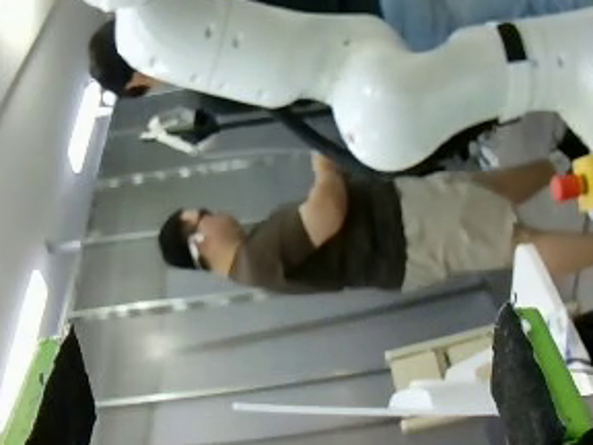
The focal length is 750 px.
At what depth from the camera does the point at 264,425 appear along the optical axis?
3.487m

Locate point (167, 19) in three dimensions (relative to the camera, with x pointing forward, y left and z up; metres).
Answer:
(0.748, 0.132, 0.207)

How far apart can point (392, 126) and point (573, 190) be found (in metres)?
0.354

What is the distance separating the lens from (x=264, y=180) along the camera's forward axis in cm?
455.7

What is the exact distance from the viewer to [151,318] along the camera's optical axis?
12.570ft

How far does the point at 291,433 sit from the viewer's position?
345.8 centimetres

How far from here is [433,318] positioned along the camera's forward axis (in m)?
3.808

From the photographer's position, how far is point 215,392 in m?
3.563

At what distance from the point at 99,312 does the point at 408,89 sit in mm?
3307

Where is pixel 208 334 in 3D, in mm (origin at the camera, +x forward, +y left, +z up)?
(3770, 435, -569)

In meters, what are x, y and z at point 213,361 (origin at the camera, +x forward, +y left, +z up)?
(3.667, 0.404, -0.687)

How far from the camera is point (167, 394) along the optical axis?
3.558m

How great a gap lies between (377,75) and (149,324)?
126.30 inches

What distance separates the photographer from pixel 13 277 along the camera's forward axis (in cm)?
337.7

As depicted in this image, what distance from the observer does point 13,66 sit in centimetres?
362.1
